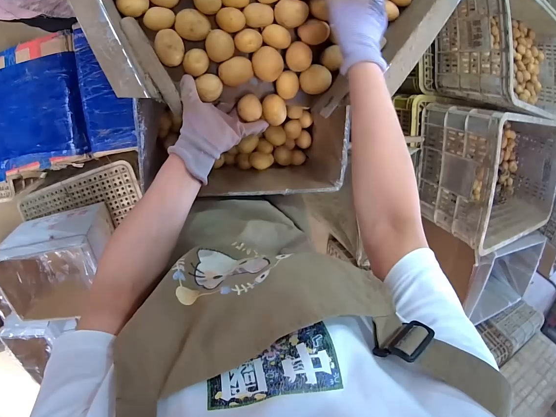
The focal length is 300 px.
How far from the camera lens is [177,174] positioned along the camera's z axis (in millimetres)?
358

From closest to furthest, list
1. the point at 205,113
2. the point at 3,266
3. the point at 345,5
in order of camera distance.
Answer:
the point at 345,5 → the point at 205,113 → the point at 3,266

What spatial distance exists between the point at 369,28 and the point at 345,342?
0.32 m

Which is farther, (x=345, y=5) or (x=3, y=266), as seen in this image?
(x=3, y=266)

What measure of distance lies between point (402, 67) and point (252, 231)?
1.030 ft

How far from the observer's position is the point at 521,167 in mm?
948

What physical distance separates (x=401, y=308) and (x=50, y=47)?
3.381 feet

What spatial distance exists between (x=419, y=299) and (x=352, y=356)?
8.6 centimetres

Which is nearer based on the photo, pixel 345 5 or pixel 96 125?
pixel 345 5

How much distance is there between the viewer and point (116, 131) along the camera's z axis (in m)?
0.73

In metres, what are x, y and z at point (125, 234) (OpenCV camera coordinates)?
(-0.177, 0.033, 0.320)

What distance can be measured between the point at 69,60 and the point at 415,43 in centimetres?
88.9

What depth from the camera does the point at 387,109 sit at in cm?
31.3

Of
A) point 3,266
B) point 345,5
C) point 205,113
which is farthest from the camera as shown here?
point 3,266

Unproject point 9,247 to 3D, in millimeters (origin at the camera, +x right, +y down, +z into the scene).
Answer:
(-789, 138, 626)

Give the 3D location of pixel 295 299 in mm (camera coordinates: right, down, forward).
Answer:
(15, 71, 230)

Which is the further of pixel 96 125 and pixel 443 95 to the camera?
pixel 443 95

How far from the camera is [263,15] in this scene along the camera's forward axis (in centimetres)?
37.5

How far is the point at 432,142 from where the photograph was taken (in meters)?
0.79

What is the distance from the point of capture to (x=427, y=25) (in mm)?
344

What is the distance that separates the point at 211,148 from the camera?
0.39 m

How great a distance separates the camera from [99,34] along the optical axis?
0.857 feet

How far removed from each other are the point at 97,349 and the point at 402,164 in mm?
354
